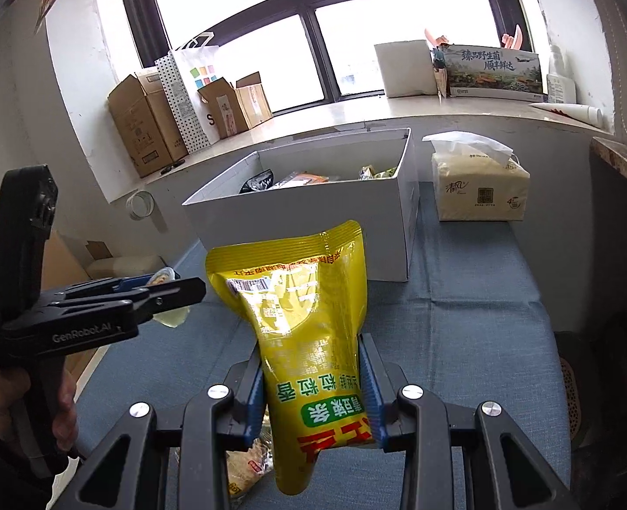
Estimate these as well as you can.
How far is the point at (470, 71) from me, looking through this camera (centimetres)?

approximately 50.2 centimetres

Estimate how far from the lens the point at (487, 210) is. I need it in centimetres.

approximately 31.1 centimetres

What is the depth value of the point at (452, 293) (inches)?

approximately 9.8 inches

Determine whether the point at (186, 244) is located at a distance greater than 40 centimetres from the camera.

yes

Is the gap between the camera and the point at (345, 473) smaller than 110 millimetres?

no

